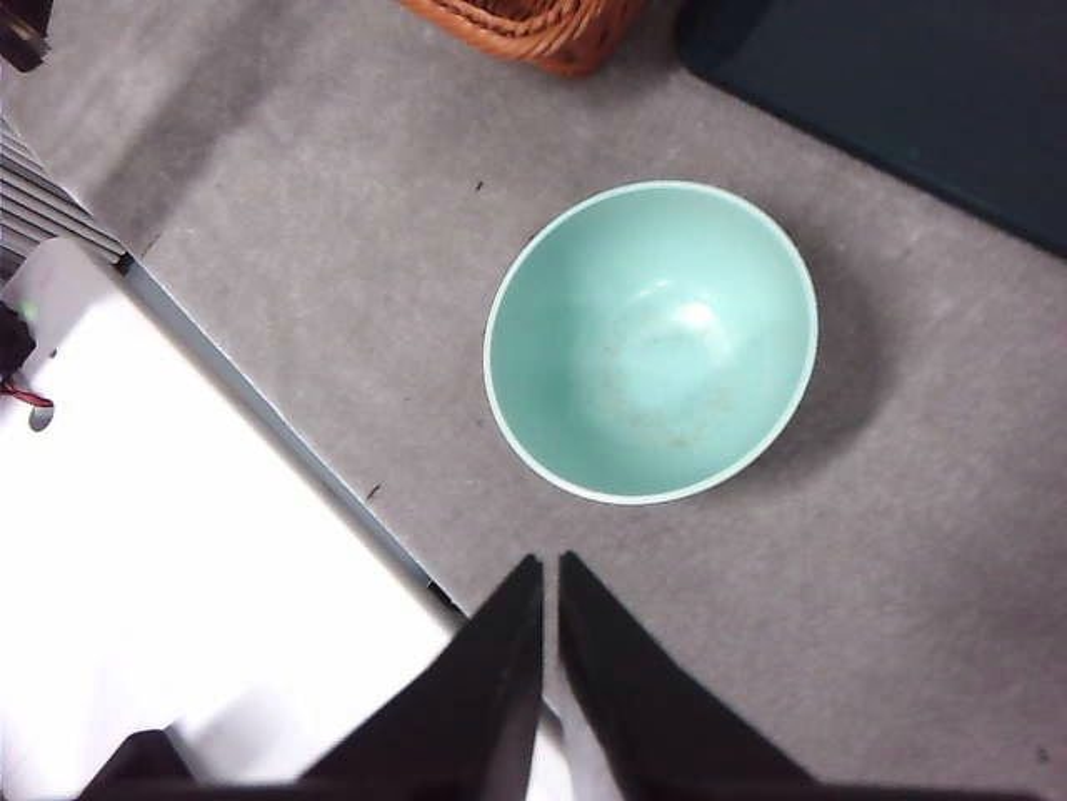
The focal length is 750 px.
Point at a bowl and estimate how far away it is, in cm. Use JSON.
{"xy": [651, 342], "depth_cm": 31.9}
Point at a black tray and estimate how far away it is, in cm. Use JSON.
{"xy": [934, 100], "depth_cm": 30.3}
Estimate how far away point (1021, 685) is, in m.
0.248
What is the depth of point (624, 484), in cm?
27.9
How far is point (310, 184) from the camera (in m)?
0.411
